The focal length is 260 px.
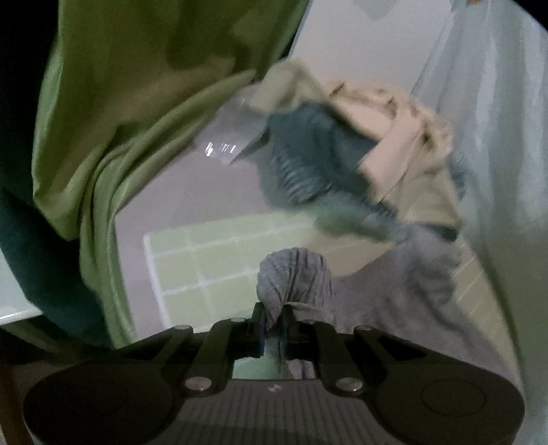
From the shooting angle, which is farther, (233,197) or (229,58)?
(229,58)

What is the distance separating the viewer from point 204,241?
0.241 metres

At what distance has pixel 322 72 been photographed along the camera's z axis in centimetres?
41.4

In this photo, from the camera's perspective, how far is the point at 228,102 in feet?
1.063

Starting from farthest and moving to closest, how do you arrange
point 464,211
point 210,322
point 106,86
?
point 464,211 → point 106,86 → point 210,322

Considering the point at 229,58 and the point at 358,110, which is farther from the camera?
the point at 229,58

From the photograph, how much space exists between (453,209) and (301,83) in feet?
0.960

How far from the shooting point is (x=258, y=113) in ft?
1.105

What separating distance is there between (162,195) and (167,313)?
0.427 feet

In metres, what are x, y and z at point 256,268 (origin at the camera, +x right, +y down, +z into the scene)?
(-0.018, 0.019, 0.244)

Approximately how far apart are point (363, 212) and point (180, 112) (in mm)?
258

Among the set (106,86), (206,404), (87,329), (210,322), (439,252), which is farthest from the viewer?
(87,329)

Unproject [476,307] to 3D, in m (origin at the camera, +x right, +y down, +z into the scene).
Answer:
(0.362, 0.106, 0.343)

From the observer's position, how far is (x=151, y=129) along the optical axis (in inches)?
9.30

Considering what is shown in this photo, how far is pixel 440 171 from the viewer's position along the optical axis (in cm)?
28.3

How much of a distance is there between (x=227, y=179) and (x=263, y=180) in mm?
48

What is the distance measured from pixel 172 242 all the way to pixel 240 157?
16.0cm

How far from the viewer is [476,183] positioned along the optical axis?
0.428 meters

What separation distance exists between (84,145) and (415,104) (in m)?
0.466

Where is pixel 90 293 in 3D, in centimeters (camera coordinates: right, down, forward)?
(-31.8, 7.8, 34.7)

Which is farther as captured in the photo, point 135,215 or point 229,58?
point 229,58

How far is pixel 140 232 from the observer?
220mm

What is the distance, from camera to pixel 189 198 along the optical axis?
0.856 ft
